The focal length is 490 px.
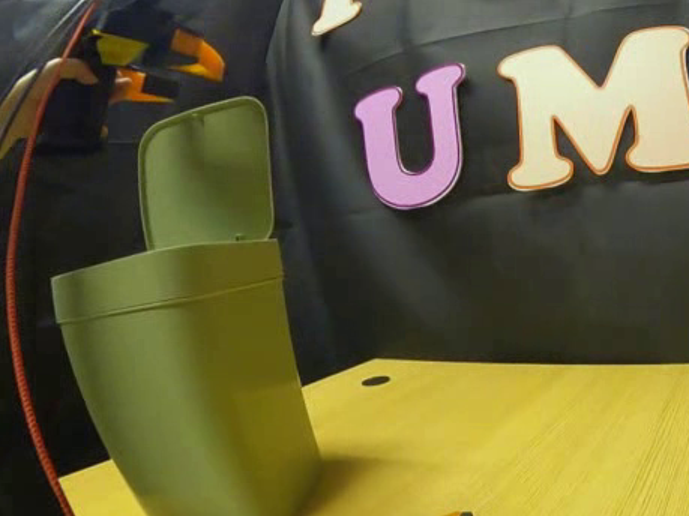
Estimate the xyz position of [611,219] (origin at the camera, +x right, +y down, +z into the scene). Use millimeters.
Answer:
(407, -79, 685)

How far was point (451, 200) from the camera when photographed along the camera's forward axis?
918 mm

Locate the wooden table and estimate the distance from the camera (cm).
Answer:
[677,440], 35.1 cm

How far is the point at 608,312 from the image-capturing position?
0.689m

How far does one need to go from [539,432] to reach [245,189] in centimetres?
43.4

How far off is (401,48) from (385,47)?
59mm

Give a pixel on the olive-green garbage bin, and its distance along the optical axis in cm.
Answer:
(191, 396), 36.5 cm

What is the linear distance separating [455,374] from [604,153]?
1.588ft

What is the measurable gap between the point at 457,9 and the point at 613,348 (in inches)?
33.54

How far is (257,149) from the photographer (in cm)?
51.6

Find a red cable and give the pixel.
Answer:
(9, 276)

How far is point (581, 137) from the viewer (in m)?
0.723

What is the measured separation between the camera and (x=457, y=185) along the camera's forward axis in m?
0.907

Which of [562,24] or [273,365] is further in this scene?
[562,24]

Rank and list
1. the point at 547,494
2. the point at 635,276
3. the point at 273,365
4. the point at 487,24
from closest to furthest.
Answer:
the point at 547,494, the point at 273,365, the point at 635,276, the point at 487,24

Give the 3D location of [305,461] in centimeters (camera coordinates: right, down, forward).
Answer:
(-5.5, 22.0, 46.2)

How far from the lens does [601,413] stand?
1.551ft

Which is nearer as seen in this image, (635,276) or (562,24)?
(635,276)

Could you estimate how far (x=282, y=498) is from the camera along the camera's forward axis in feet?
1.310

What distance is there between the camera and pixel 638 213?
0.652 m
